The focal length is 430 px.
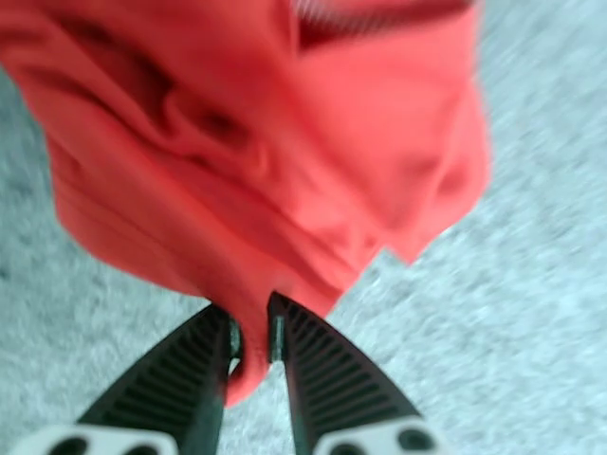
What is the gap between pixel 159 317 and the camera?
0.559ft

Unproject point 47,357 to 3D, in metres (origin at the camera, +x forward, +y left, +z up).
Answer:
(0.167, 0.102, -0.051)

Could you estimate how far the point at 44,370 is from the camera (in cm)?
16.7

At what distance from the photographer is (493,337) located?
0.616ft

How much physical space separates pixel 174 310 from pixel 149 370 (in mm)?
83

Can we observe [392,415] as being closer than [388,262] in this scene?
Yes

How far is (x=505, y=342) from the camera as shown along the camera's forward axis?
0.189m

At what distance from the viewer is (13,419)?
168mm

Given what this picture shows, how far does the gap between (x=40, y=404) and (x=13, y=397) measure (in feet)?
0.034

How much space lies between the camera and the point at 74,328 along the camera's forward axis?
0.166 metres

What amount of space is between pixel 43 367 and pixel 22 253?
0.045 meters

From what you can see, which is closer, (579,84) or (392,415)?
(392,415)

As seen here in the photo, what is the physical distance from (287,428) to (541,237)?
0.441 ft

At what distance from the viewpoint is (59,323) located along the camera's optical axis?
0.165 meters

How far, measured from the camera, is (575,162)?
17.7cm

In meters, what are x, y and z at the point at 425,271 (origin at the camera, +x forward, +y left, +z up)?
(0.179, -0.048, -0.018)

